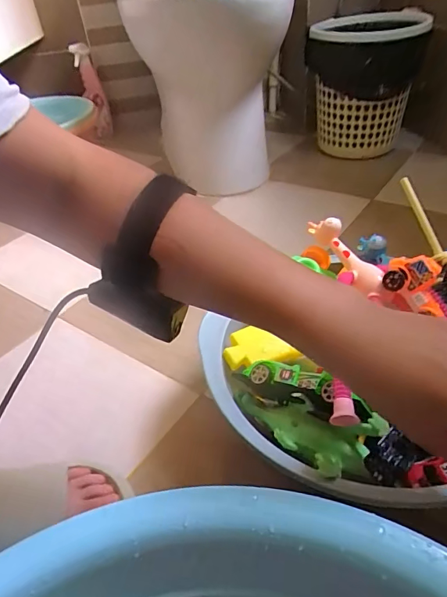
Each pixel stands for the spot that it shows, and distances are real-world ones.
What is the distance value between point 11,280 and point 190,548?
66.7 centimetres

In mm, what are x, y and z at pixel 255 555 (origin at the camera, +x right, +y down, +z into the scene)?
(19, 155, 249)

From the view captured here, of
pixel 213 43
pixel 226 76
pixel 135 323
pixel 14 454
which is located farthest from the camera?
pixel 226 76

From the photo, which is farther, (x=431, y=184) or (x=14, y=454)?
(x=431, y=184)

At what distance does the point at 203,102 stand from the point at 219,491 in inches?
38.25

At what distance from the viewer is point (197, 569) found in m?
0.26

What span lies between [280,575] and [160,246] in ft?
0.69

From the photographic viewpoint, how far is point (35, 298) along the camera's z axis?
2.399ft

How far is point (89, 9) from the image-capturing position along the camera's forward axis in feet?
4.28

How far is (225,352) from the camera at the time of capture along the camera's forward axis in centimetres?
42.7

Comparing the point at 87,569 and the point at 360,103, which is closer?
the point at 87,569

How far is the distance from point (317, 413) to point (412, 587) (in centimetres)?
16.0

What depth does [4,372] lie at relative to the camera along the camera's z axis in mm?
597

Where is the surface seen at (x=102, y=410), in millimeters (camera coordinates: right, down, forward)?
(-158, 146, 543)

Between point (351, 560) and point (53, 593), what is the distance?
17.0 cm

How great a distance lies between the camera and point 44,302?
71.6 centimetres

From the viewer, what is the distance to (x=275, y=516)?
0.24 metres

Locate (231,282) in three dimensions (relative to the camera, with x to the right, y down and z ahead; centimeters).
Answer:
(0.5, -0.9, 24.5)

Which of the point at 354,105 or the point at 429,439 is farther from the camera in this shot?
the point at 354,105

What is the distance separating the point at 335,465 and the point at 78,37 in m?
1.39

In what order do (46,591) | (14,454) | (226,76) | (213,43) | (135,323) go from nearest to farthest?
(46,591), (135,323), (14,454), (213,43), (226,76)

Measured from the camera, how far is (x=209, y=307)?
0.893 feet

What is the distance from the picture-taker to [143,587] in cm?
26.0
